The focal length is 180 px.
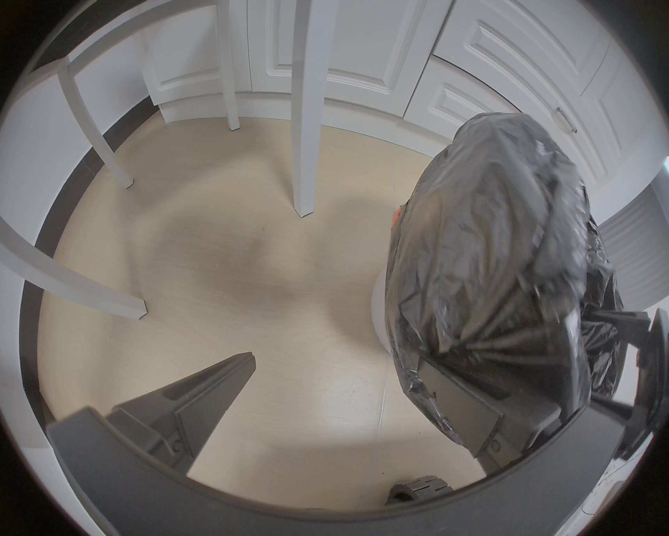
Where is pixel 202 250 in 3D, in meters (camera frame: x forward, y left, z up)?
(0.254, 0.213, 0.030)

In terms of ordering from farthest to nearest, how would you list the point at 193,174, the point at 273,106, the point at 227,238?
the point at 273,106 → the point at 193,174 → the point at 227,238

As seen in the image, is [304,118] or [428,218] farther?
[304,118]

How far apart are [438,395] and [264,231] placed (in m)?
0.294

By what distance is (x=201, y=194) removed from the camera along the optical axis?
0.947ft

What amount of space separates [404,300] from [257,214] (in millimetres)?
281

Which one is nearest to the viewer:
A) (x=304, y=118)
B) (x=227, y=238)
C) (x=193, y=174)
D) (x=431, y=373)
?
(x=431, y=373)

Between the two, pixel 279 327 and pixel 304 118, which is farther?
pixel 279 327

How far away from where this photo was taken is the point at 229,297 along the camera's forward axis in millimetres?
237

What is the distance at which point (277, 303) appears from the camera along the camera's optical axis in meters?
0.246

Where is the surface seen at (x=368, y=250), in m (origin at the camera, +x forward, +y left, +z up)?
(0.297, -0.057, 0.030)

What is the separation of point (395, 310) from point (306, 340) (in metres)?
0.172

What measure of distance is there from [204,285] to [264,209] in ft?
0.520

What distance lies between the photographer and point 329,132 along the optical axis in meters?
0.415

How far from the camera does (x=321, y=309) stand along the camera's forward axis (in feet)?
0.830

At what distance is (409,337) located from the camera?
0.093m

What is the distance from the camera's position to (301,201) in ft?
0.867

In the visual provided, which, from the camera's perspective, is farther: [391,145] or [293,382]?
[391,145]

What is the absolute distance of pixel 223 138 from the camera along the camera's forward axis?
0.361 m

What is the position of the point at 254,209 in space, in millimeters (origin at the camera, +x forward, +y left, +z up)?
(292, 139, 102)

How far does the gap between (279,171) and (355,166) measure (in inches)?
6.59

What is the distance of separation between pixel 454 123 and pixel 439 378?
56.9 centimetres

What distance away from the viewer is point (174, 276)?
9.13 inches
